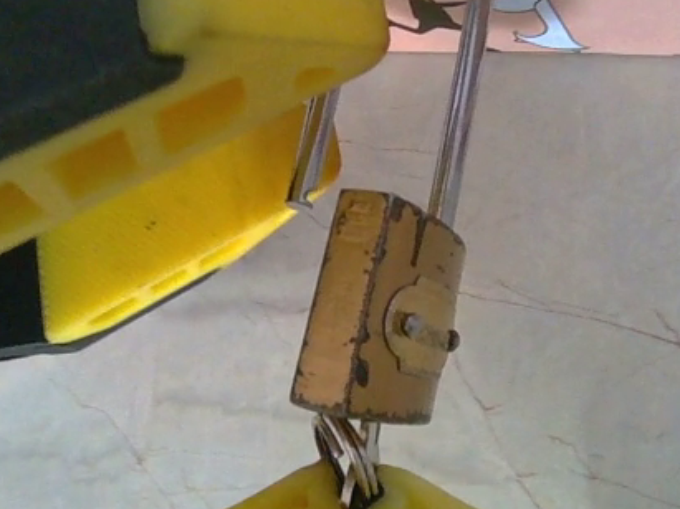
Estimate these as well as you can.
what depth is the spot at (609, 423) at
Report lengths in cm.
12.1 cm
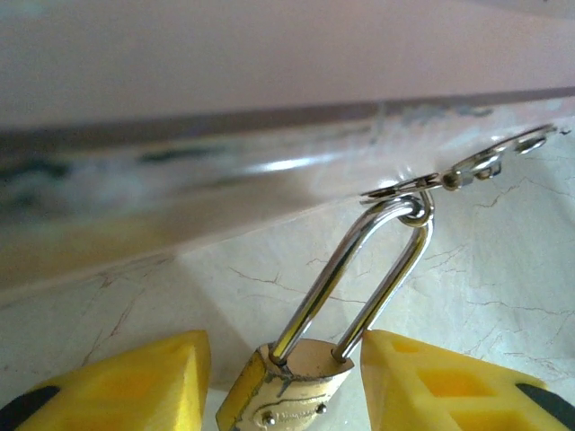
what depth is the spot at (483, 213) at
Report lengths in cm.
18.8 cm
